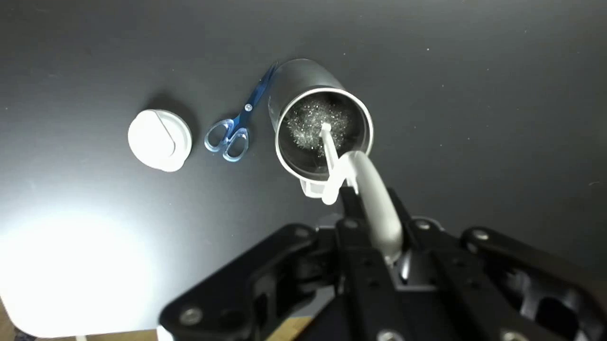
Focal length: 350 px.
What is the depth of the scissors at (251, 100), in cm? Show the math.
True span ≈ 15.0 cm
Edge pixels: (222, 148), (276, 62)
Span in the image = sqrt((276 - 222)^2 + (148 - 62)^2) = 102 px
Depth = focal length * true span / span in the image = 350 * 15.0 / 102 = 51.5 cm
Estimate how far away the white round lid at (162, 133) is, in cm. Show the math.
True span ≈ 8.8 cm
Edge pixels: (146, 165), (173, 113)
Span in the image = sqrt((173 - 146)^2 + (165 - 113)^2) = 59 px
Depth = focal length * true span / span in the image = 350 * 8.8 / 59 = 52.2 cm
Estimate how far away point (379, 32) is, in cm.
48.6
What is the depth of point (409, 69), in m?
0.510
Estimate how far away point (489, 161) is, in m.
0.585
